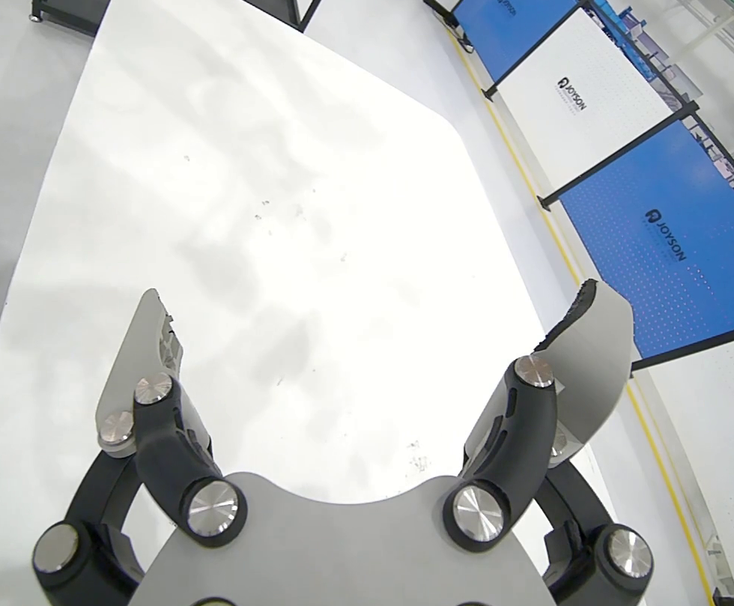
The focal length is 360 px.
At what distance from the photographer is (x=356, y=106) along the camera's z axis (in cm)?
48.7

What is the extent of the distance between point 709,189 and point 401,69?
2147 millimetres

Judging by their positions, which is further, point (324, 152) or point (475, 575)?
point (324, 152)

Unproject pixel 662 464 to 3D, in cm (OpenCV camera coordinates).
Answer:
(179.2, 100.0, 224.3)

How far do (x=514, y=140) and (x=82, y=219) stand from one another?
3.399m

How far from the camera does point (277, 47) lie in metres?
0.436

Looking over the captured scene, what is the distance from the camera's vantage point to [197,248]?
267 millimetres

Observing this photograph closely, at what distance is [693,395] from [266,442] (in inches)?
116.27

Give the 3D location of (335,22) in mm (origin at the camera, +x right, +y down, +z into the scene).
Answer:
(-214, -1638, 1951)

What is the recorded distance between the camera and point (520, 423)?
2.89 inches

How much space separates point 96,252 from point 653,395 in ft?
10.221

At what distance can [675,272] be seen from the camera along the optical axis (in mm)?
2349

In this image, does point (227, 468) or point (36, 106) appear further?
point (36, 106)

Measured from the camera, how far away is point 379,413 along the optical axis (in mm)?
307

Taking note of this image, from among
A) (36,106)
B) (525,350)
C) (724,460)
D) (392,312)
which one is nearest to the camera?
(392,312)

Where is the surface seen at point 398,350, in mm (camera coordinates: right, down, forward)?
(22, 48, 348)

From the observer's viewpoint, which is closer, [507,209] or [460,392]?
[460,392]

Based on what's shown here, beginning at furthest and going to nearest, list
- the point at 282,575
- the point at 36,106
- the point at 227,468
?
the point at 36,106, the point at 227,468, the point at 282,575

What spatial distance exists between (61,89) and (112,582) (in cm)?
123.3

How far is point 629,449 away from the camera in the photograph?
206.9 cm

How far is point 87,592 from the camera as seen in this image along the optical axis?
2.41 inches

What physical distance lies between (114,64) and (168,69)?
4.7 cm

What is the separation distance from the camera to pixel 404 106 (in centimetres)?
58.0
